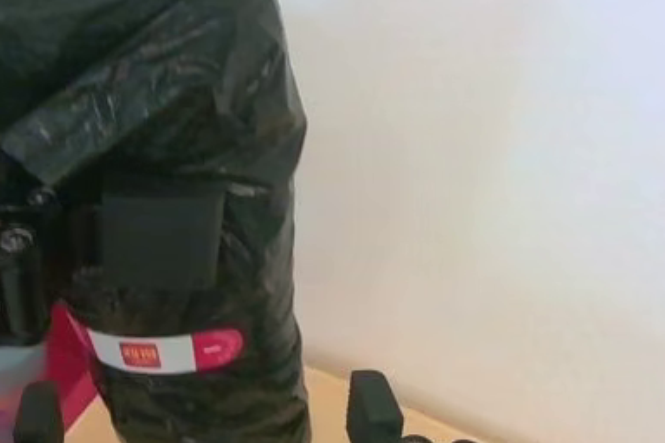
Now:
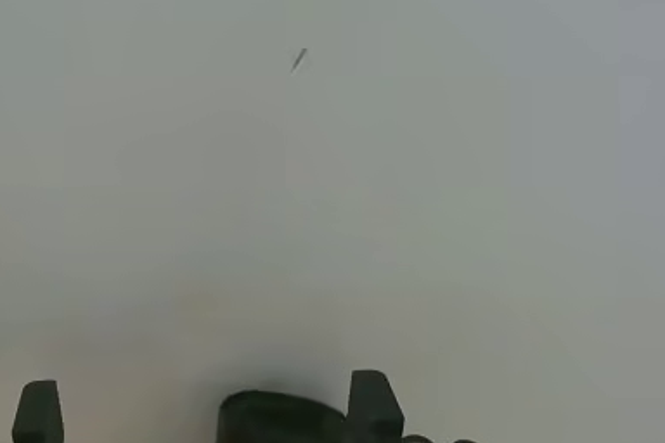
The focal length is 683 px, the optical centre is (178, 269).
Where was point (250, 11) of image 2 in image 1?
out of view
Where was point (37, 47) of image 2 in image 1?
out of view
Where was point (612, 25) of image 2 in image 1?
out of view
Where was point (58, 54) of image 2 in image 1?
out of view
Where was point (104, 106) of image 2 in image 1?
out of view
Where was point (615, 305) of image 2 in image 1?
out of view
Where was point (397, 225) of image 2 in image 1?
out of view
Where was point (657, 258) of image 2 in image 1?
out of view
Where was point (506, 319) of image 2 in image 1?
out of view
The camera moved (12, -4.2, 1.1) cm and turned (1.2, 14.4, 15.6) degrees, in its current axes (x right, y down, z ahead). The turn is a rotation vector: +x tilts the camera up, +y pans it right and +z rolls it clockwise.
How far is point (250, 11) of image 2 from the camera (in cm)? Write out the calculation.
Same point in image 1: out of view, so can't triangulate
Depth ≈ 15.3 cm
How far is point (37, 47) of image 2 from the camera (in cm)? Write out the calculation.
Same point in image 1: out of view, so can't triangulate
Depth ≈ 17.1 cm
